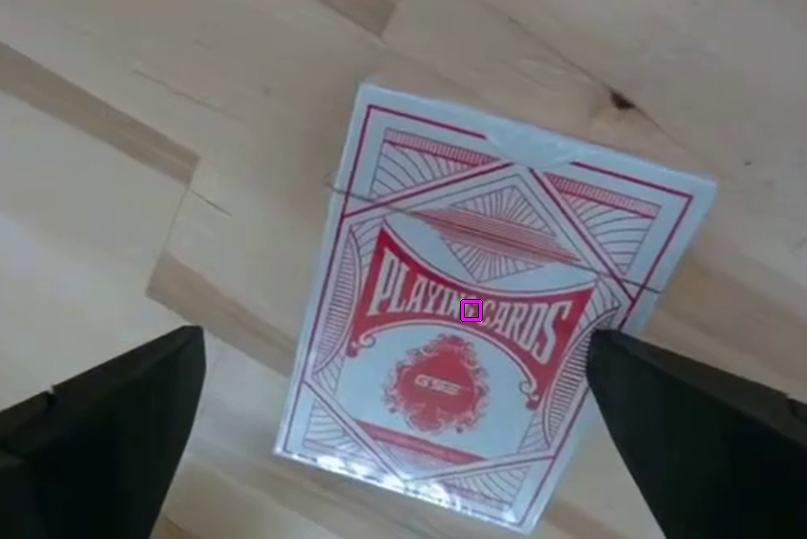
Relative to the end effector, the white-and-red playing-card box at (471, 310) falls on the right.
